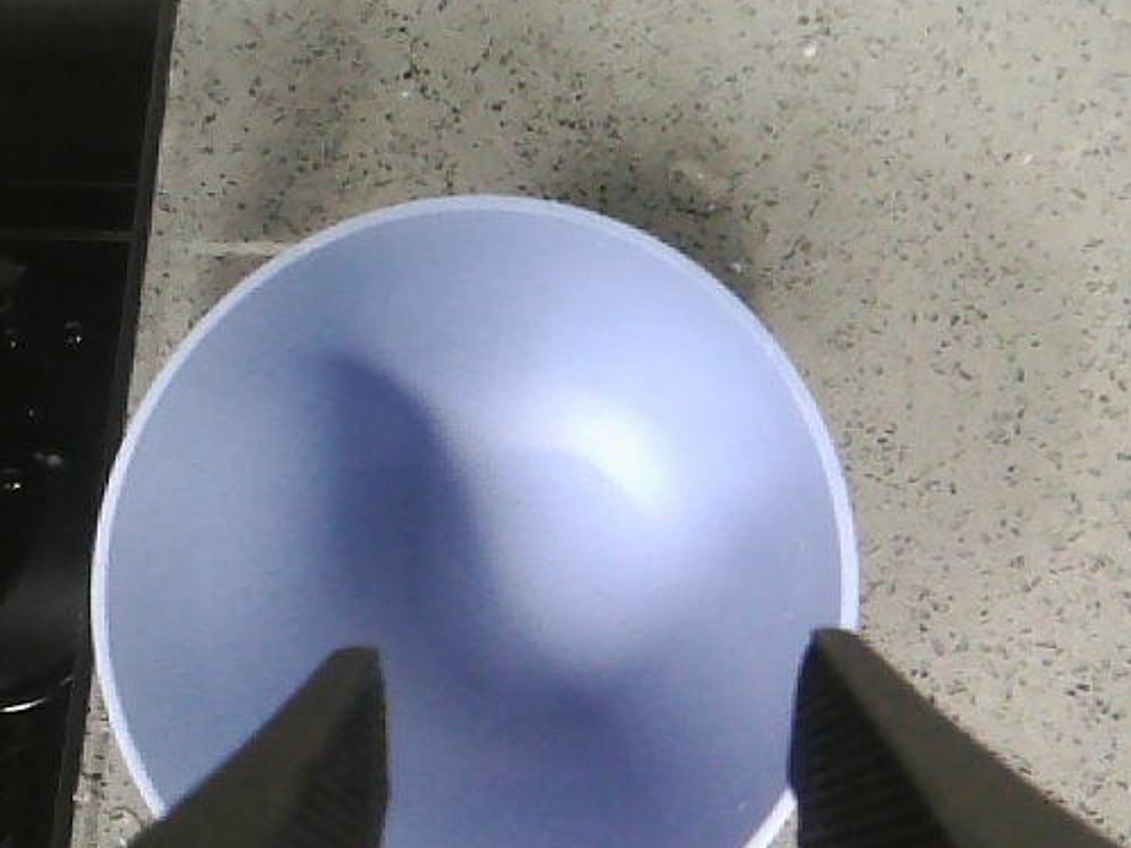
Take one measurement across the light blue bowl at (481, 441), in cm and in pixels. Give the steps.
True span ≈ 14.7 cm
Edges: (186, 345), (780, 821)
Span in pixels = √((780 − 186)² + (821 − 345)²) = 761 px
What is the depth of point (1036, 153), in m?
0.285
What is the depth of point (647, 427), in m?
0.265
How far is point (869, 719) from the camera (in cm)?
9.3
